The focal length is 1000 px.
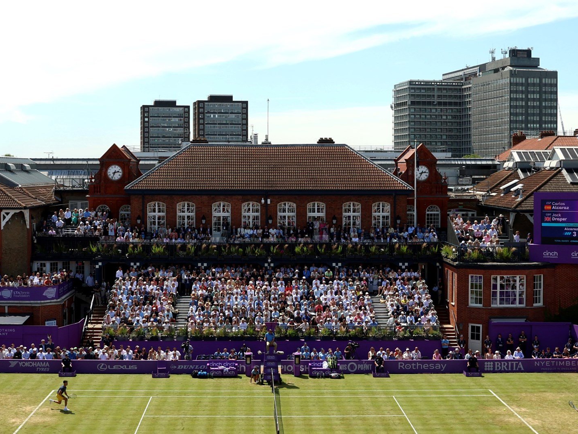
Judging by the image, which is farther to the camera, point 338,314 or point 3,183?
point 3,183

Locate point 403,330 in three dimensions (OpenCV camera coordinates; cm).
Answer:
(545, 536, 4772)

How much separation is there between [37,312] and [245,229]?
1224 cm

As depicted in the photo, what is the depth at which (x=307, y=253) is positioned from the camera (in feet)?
175

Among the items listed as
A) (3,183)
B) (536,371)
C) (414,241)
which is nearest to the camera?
(536,371)

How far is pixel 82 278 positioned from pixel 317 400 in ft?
66.5

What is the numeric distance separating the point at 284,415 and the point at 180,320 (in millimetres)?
13046

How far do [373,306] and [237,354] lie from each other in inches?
321

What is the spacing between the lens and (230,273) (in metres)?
52.7

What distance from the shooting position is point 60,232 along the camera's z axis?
54.8 meters

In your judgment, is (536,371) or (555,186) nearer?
(536,371)

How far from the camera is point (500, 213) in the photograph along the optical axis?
192 feet

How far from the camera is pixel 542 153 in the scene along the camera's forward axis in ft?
251

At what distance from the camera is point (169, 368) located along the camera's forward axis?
147 feet

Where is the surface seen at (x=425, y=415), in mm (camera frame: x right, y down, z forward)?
(5131, 7441, 37744)

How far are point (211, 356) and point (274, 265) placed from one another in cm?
867

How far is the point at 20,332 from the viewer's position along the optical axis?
155ft

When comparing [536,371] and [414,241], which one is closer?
[536,371]

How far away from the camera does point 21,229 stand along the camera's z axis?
53541 mm

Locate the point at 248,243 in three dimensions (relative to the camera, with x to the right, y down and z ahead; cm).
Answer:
(-215, 139, 5343)

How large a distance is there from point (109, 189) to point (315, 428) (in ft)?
87.2

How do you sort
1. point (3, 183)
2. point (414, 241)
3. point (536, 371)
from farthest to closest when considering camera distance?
point (3, 183) → point (414, 241) → point (536, 371)

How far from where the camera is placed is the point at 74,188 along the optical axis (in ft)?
222
